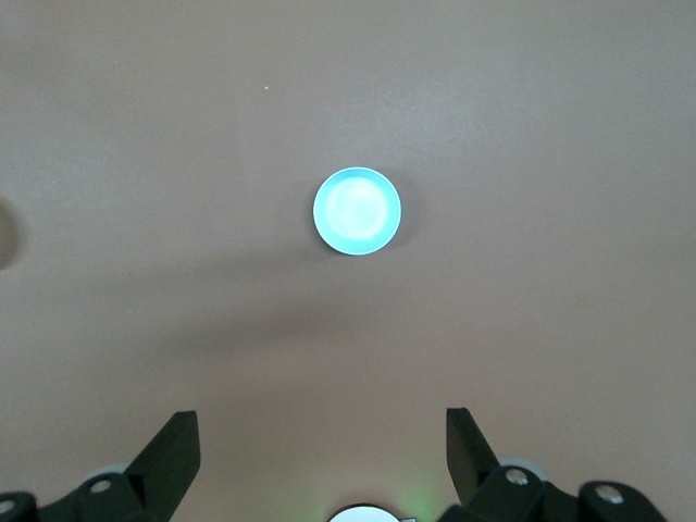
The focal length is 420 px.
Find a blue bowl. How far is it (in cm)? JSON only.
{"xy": [358, 211], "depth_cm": 60.9}
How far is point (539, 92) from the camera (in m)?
0.586
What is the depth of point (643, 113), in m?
0.589
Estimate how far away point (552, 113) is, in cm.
59.1
